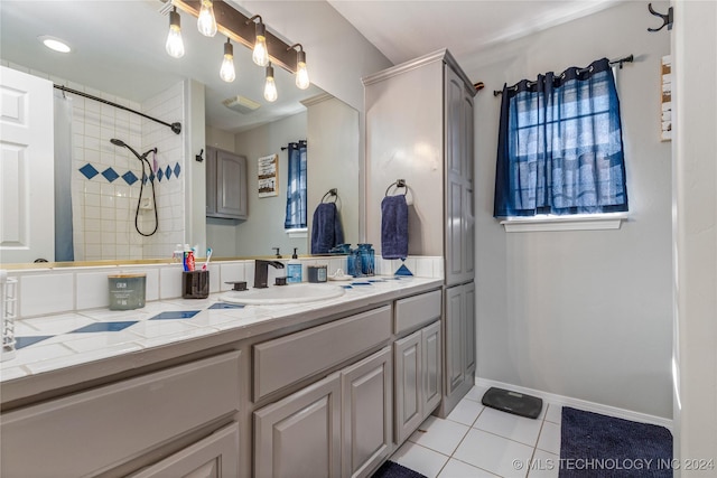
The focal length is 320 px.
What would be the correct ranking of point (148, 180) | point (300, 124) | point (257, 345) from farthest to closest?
point (300, 124), point (148, 180), point (257, 345)

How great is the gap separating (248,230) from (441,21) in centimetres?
190

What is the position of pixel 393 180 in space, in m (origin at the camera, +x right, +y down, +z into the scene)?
(0.24, -0.39, 2.16)

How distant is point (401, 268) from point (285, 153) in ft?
3.27

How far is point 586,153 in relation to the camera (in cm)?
198

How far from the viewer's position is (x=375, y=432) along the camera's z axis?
51.9 inches

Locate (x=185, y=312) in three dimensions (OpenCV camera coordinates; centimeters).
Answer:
(-51, 22, 95)

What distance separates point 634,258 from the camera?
190cm

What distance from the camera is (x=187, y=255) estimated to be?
1.19m

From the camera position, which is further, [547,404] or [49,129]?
[547,404]

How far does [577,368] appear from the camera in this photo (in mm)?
2072

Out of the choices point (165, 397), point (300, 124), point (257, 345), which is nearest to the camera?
point (165, 397)

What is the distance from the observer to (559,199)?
2.06 meters

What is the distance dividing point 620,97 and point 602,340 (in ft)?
4.93

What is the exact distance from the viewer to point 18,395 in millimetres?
484

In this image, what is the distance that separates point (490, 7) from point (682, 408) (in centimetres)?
224

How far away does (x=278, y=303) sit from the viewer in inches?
42.1

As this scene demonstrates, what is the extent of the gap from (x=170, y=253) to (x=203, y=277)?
16 centimetres

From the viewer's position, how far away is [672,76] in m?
1.04

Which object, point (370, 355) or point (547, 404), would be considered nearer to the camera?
point (370, 355)

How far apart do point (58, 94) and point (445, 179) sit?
1.74 metres

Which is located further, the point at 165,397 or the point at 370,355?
the point at 370,355

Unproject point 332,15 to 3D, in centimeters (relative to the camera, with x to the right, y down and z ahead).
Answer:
(-17, -144, 205)
